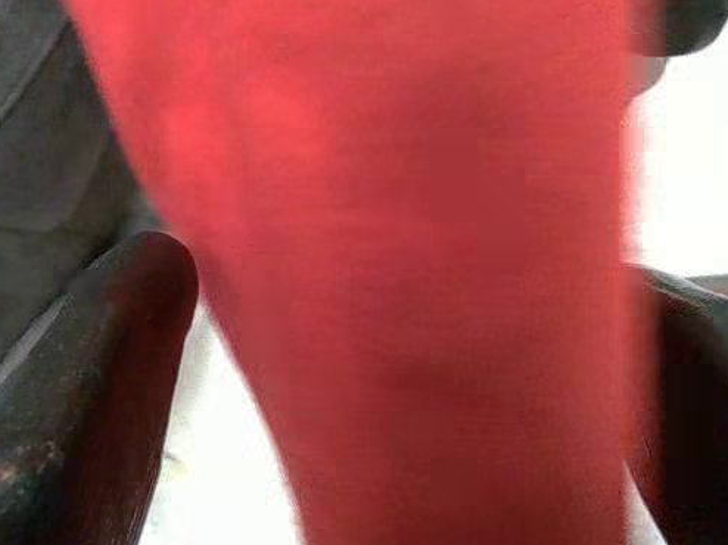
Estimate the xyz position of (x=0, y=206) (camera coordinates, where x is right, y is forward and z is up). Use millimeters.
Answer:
(-228, 365, 41)

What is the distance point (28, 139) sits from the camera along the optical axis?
362 mm

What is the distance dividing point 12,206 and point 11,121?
0.190ft

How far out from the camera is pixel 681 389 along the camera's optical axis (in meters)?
0.076

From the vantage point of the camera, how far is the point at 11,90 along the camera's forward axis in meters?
0.338

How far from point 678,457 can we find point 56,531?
0.071 meters

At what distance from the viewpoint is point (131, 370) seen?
0.068 meters

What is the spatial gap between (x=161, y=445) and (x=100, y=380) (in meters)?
0.024

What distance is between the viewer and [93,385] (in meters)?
0.061

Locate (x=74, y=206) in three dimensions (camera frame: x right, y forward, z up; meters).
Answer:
(-0.217, 0.437, 0.049)

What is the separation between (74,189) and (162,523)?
47.3 cm

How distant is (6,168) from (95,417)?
36.0 cm

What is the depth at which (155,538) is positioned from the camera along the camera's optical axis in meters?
0.726

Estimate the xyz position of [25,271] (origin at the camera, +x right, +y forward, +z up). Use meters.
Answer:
(-0.245, 0.423, 0.001)

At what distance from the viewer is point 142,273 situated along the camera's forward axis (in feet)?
0.259

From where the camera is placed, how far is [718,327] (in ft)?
0.242

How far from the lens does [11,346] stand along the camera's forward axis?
0.460m
